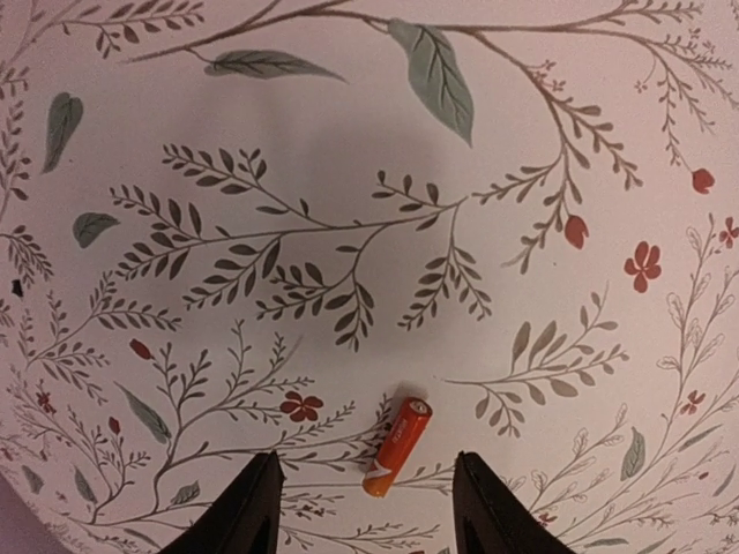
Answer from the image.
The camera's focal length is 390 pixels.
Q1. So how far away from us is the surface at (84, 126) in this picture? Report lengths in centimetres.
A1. 10.6 cm

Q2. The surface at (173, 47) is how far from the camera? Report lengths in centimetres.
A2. 9.8 cm

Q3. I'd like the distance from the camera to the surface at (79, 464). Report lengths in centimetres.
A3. 15.5 cm

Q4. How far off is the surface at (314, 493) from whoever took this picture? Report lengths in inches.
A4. 5.7 in

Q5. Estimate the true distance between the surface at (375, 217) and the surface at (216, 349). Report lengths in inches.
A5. 2.8 in

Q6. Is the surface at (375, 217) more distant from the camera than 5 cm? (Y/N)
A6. Y

